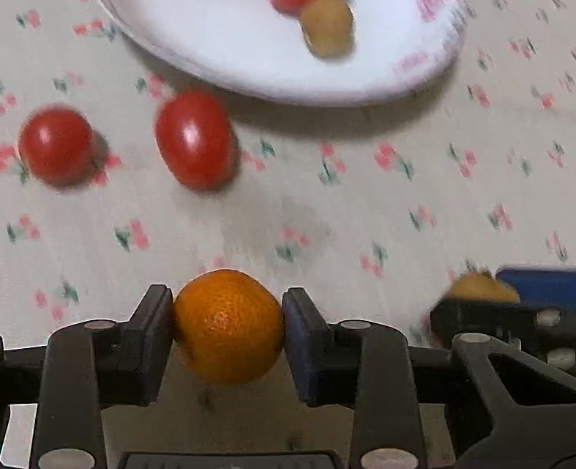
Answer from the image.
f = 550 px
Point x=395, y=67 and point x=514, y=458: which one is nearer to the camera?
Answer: point x=514, y=458
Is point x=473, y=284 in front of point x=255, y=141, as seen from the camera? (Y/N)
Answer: Y
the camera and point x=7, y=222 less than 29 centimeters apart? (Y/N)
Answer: Y
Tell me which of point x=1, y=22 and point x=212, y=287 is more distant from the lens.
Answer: point x=1, y=22
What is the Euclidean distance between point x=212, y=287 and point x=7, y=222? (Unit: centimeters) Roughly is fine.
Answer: about 9 centimeters
